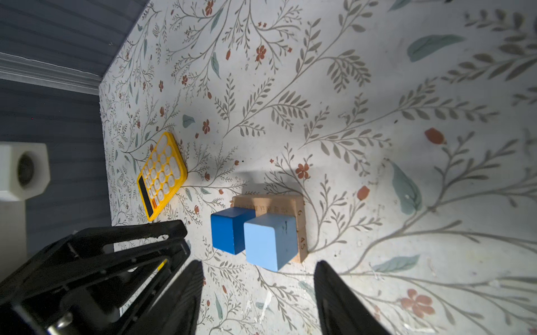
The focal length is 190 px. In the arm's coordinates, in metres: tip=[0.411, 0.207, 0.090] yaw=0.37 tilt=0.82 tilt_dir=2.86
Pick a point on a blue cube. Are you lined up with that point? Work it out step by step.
Blue cube: pixel (271, 242)
Where the gripper would land if lowered straight down: (318, 227)
Error right in the picture: about -0.016 m
Error up in the picture: about -0.001 m
Picture right, in the arm's axes = (cos(yaw), sin(yaw)) = (cos(0.37), sin(0.37)) = (0.932, 0.362)
Picture up, in the arm's axes = (-sin(yaw), cos(yaw)) = (-0.362, 0.932)
Move = error right * picture right + error up * picture up = -0.016 * (0.932, 0.362) + (-0.001) * (-0.362, 0.932) = (-0.015, -0.007) m
Goal = tip + move = (0.411, 0.207) + (-0.015, -0.007) = (0.396, 0.200) m
Length of the move = sqrt((-0.015)^2 + (-0.007)^2) = 0.017 m
Lined up (within 0.02 m)? 0.017 < 0.02, so yes
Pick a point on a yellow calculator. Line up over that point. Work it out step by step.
Yellow calculator: pixel (163, 175)
Where the gripper would land if lowered straight down: (318, 227)
Error right in the picture: about -0.245 m
Error up in the picture: about 0.032 m
Picture right, in the arm's axes = (cos(yaw), sin(yaw)) = (cos(0.37), sin(0.37)) = (0.932, 0.362)
Picture up, in the arm's axes = (-sin(yaw), cos(yaw)) = (-0.362, 0.932)
Move = error right * picture right + error up * picture up = -0.245 * (0.932, 0.362) + 0.032 * (-0.362, 0.932) = (-0.240, -0.059) m
Goal = tip + move = (0.411, 0.207) + (-0.240, -0.059) = (0.171, 0.148) m
Length of the move = sqrt((-0.240)^2 + (-0.059)^2) = 0.247 m
Already lined up (within 0.02 m)? 0.247 >= 0.02, so no
